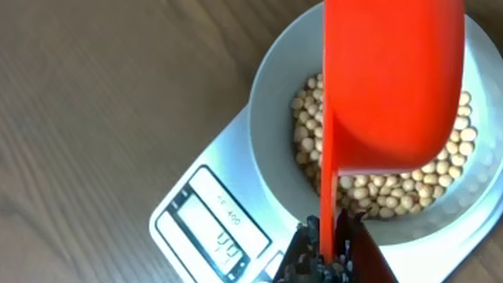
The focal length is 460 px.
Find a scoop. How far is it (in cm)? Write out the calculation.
Position in the image: (394, 29)
Edge pixels: (324, 91), (459, 94)
Apparent size = √((459 - 324)² + (94 - 91)²) = 135 px
True size ≈ 2.8 cm
Distance from the camera = focal length × true size / apparent size = 460 × 2.8 / 135 = 9.5 cm
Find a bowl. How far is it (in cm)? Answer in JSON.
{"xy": [291, 60], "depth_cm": 23.9}
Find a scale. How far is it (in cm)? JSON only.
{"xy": [223, 228], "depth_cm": 28.1}
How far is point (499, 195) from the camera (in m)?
0.23
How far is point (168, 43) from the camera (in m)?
0.35
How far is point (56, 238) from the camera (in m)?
0.33
